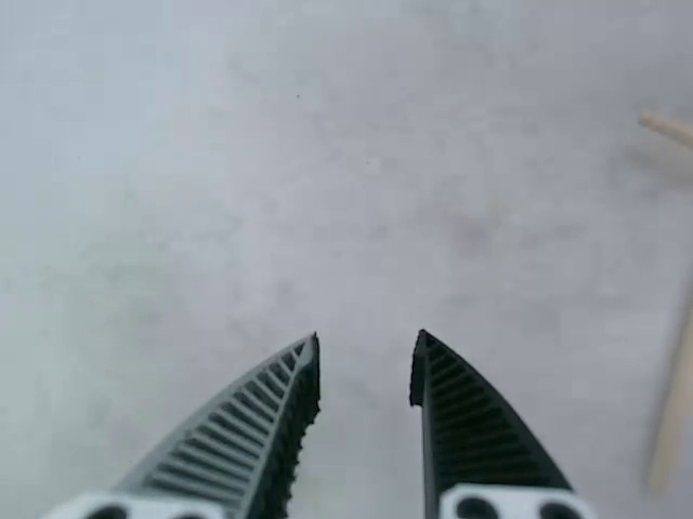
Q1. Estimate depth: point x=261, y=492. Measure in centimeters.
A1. Somewhere near 8 centimeters.

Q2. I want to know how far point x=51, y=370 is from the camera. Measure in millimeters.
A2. Looks like 193 millimeters.

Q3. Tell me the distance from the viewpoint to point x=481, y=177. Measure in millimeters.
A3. About 158 millimeters.

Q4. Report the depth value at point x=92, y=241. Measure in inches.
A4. It's 8 inches away.

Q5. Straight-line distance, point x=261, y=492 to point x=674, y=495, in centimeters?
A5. approx 12 centimeters

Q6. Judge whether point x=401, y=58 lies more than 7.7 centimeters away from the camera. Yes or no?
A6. yes

